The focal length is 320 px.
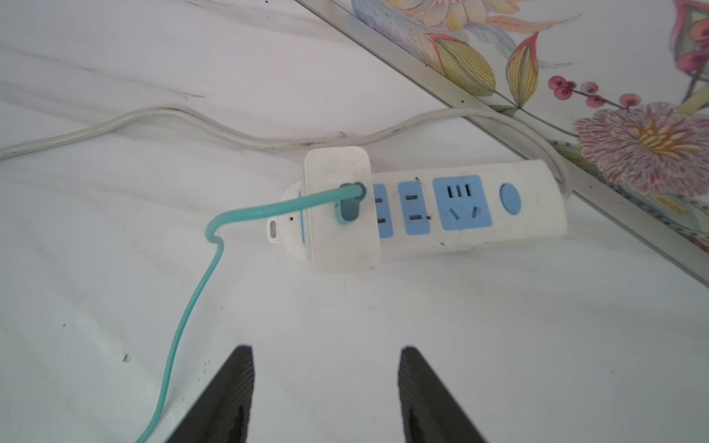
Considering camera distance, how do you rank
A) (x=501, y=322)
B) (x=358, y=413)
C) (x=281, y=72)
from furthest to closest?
(x=281, y=72) → (x=501, y=322) → (x=358, y=413)

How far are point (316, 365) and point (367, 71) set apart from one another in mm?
215

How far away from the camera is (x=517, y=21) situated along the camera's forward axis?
0.23 meters

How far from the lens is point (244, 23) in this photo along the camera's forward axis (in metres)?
0.27

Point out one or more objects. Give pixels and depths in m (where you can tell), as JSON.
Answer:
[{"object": "white adapter", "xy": [341, 235], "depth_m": 0.136}, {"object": "white power strip", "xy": [474, 206], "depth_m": 0.213}, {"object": "teal cable", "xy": [184, 324]}]

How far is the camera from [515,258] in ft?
0.81

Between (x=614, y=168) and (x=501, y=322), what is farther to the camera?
(x=614, y=168)

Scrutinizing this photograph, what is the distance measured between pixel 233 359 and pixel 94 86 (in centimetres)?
26.5

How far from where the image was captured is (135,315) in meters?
0.20

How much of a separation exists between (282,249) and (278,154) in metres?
0.07

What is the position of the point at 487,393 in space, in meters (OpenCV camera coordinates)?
(0.082, 0.099, 0.222)

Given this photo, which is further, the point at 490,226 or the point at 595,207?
the point at 595,207

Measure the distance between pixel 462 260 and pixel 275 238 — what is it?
0.13 metres

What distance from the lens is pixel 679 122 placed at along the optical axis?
225mm

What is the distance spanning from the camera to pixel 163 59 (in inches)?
9.65

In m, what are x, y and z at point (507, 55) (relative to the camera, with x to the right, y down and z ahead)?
(0.117, -0.122, 0.251)

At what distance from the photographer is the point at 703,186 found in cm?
25.1

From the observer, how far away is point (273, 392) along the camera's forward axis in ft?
0.67
